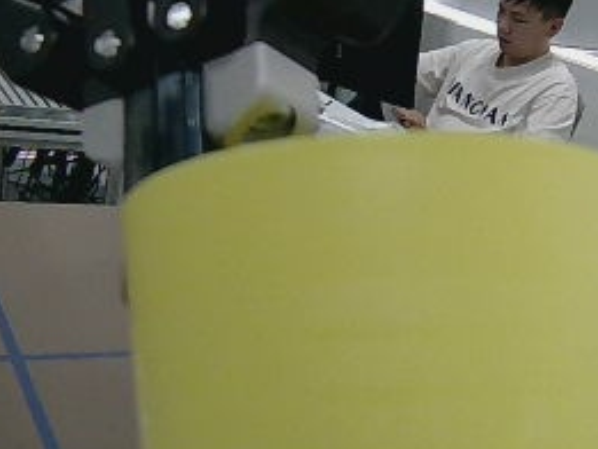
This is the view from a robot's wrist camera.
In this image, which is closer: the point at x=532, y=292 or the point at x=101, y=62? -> the point at x=532, y=292
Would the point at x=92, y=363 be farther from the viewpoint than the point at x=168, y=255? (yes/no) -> yes
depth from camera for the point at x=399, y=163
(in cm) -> about 12.8 cm
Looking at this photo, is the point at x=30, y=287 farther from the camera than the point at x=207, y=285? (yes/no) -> yes
